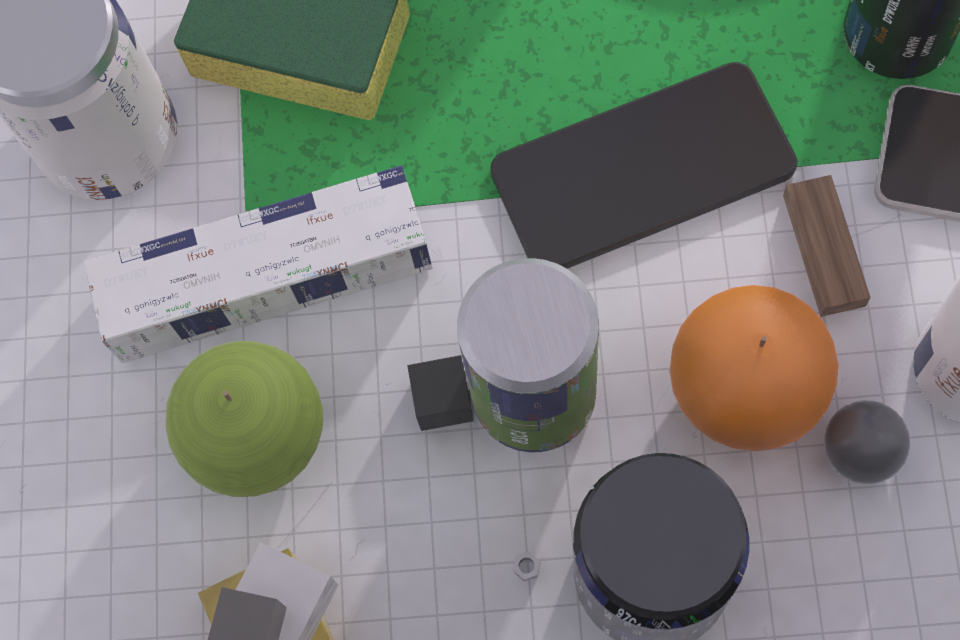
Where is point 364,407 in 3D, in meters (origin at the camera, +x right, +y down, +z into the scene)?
(-0.062, 0.047, 0.845)

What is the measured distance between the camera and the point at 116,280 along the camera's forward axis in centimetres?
83.2

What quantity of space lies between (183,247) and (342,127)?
12.3 cm

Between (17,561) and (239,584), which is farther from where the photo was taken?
(17,561)

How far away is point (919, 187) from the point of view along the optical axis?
0.856 m

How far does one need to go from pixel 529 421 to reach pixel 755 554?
14.3 centimetres

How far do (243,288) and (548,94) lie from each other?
0.210 m

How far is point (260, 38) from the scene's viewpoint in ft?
2.866

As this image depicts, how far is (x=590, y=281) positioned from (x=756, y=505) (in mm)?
151

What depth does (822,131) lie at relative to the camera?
879mm

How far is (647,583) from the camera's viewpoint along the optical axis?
0.701 metres

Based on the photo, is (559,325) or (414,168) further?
(414,168)

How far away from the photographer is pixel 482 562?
2.672 ft

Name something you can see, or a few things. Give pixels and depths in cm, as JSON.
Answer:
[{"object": "phone", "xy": [643, 166], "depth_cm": 87.0}, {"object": "ball", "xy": [867, 442], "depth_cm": 78.0}]

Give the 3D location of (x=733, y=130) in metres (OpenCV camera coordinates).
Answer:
(0.141, -0.105, 0.874)

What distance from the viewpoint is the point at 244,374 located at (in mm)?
779

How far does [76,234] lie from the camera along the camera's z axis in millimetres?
887

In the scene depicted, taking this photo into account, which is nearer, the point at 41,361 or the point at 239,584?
the point at 239,584
